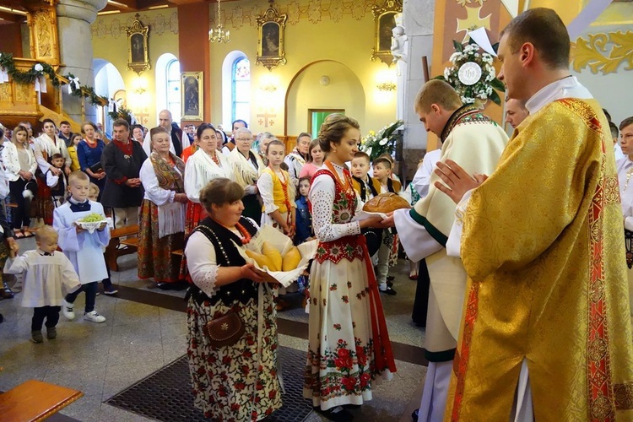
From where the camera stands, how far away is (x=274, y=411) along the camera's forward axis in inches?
111

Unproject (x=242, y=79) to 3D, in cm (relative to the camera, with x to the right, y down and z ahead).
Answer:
(-260, -462, 1639)

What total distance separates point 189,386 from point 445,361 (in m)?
1.79

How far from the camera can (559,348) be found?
136cm

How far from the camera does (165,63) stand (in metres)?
17.3

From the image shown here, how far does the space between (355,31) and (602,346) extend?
46.4ft

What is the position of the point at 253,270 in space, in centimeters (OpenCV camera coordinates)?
(-30, 28, 220)

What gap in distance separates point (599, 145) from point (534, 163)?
20 centimetres

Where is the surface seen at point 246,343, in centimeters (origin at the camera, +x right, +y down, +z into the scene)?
(-36, 68, 238)

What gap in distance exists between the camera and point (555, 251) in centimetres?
136

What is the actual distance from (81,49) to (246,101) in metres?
5.42

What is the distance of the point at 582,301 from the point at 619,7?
6382 mm

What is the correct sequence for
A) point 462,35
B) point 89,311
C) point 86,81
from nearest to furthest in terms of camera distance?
point 89,311 < point 462,35 < point 86,81

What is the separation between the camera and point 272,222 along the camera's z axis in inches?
188

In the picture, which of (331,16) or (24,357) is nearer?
(24,357)

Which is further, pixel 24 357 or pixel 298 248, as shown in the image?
pixel 24 357

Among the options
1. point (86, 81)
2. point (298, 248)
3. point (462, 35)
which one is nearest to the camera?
point (298, 248)

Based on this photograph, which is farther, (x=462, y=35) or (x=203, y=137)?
(x=462, y=35)

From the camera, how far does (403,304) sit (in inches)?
193

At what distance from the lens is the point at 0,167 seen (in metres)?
4.60

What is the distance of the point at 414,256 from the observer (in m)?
2.06

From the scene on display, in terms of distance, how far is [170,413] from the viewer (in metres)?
2.79

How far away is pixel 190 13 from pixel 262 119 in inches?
170
